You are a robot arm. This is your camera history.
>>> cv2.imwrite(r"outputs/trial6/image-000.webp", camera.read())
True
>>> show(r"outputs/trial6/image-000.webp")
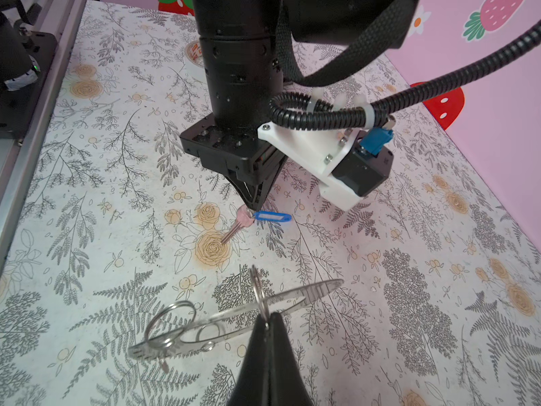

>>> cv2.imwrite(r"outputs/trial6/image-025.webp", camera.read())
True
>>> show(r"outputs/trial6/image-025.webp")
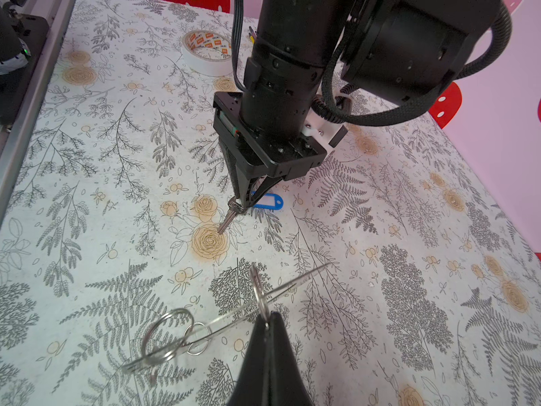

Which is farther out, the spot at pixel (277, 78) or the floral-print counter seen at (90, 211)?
I'd go with the floral-print counter seen at (90, 211).
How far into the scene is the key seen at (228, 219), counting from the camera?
Depth: 262 mm.
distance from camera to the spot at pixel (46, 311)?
Roughly 186 mm.
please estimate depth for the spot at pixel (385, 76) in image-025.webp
About 140 mm from the camera.
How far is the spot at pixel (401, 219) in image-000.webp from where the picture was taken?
Its depth is about 343 mm.
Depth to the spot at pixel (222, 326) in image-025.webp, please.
It's 215 mm away.
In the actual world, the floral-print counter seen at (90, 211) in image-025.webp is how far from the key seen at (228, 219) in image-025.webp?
That's roughly 140 mm.
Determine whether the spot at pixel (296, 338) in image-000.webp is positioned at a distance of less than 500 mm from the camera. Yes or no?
Yes.
